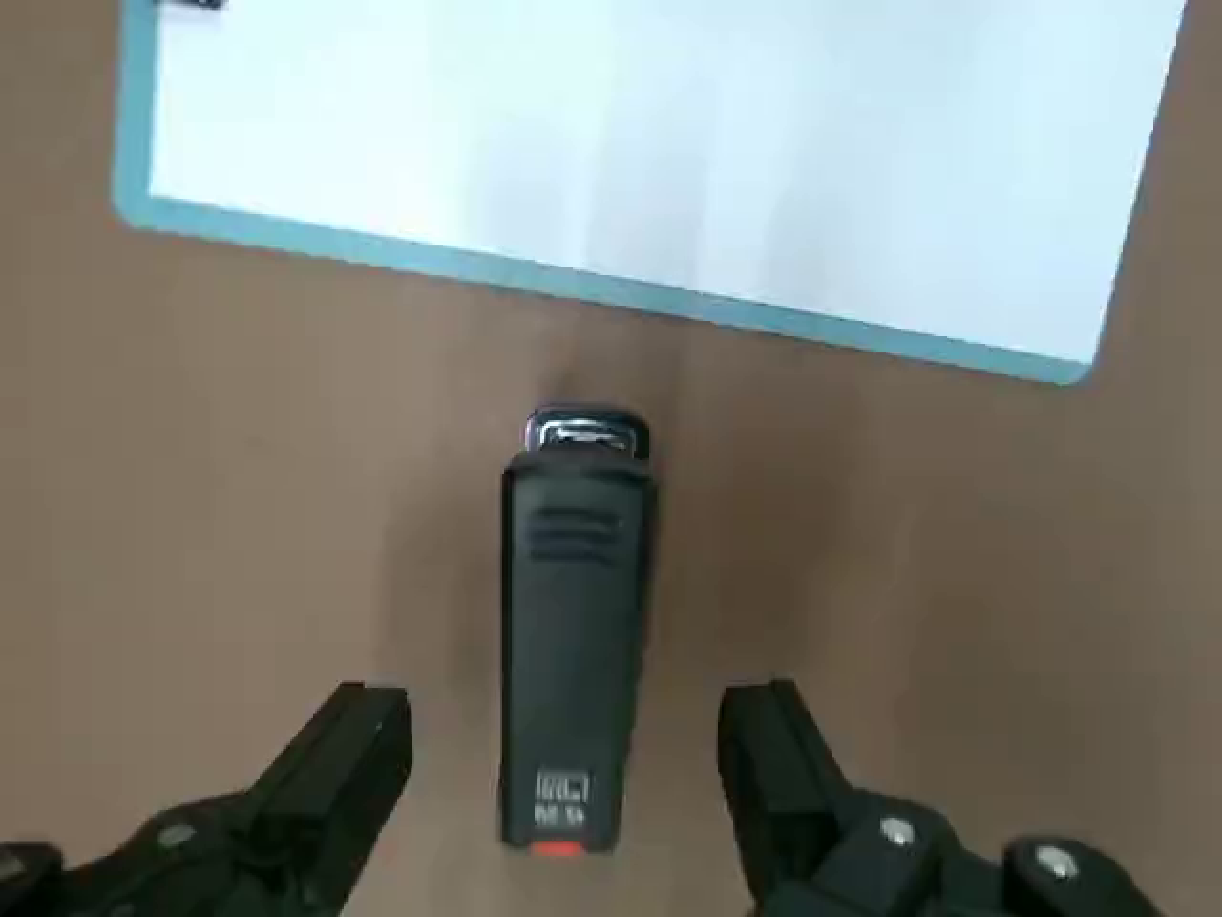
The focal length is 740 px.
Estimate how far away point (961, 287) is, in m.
0.231
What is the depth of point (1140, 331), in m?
0.236
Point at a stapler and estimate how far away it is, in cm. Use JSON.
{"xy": [577, 652], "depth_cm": 18.2}
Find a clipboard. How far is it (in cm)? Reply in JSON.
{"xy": [650, 172], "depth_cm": 22.3}
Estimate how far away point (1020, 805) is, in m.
0.259
